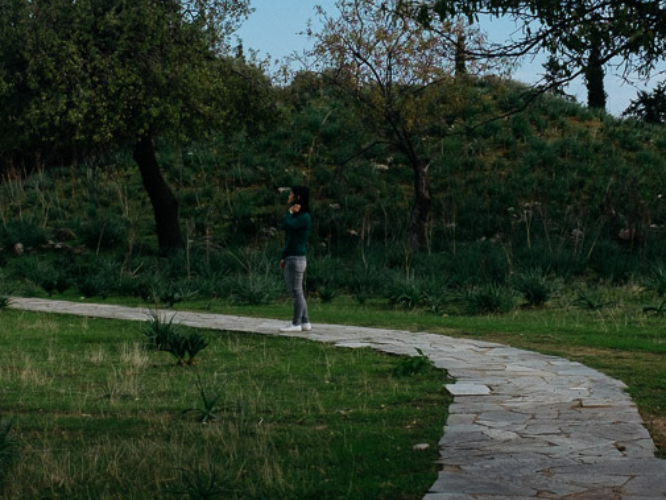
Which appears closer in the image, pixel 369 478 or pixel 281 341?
pixel 369 478

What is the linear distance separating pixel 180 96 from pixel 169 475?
15.9m

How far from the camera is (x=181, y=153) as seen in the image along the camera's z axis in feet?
104

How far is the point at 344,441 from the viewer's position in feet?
27.1

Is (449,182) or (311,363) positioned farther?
(449,182)

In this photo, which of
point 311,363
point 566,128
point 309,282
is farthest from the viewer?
point 566,128

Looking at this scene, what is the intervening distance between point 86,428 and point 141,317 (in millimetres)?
7461

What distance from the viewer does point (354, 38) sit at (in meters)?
23.4

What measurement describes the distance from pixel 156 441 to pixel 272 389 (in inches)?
95.0

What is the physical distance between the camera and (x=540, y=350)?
12.8 metres

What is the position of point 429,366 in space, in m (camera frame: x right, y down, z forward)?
(0.93, 1.12, 11.51)

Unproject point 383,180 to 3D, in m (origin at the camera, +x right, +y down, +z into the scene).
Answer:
(1.29, -1.84, 29.86)

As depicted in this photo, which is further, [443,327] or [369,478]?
[443,327]

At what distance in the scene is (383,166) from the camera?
30706 mm

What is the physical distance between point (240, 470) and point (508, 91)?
99.1 ft

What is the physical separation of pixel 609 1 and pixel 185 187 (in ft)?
74.7

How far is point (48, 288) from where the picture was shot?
19736 mm

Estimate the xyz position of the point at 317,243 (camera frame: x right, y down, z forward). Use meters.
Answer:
(-0.38, -0.17, 26.20)

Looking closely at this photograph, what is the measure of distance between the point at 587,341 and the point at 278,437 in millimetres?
6223

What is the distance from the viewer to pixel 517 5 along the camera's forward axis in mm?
7786

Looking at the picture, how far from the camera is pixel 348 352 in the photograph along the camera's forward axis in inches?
494

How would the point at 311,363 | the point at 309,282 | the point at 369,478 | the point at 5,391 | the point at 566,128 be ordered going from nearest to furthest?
the point at 369,478 < the point at 5,391 < the point at 311,363 < the point at 309,282 < the point at 566,128

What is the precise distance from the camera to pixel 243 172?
30.0 meters
